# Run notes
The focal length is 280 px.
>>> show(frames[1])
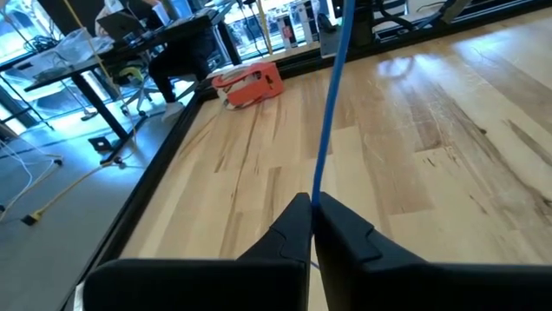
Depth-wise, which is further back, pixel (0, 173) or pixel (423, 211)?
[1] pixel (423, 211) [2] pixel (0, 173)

2

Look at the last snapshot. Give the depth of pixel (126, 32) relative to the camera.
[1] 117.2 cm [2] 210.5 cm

2

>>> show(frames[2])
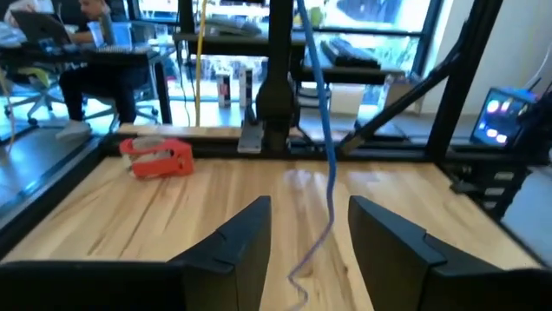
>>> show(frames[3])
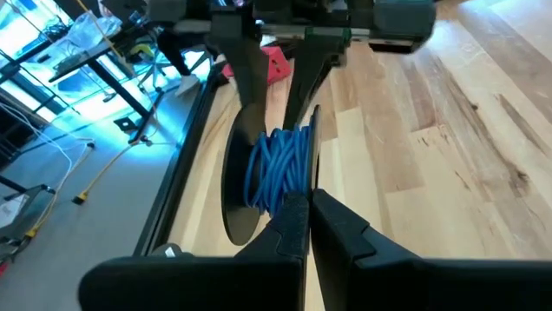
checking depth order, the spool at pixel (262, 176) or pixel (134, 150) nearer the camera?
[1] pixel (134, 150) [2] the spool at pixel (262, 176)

2

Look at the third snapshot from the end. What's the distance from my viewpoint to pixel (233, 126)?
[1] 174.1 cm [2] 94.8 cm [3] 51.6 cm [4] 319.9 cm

3

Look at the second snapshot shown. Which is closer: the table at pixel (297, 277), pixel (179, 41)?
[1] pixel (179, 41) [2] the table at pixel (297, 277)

2

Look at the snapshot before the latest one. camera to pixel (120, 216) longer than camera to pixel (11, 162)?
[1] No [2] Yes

1

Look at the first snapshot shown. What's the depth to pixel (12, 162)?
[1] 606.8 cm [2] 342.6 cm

2

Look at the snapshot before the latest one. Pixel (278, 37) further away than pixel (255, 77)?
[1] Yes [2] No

2

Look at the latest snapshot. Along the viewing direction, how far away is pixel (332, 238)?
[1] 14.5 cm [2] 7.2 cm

2

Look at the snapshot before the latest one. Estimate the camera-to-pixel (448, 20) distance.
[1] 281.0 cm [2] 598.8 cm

1

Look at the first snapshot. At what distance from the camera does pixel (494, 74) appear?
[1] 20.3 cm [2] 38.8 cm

2

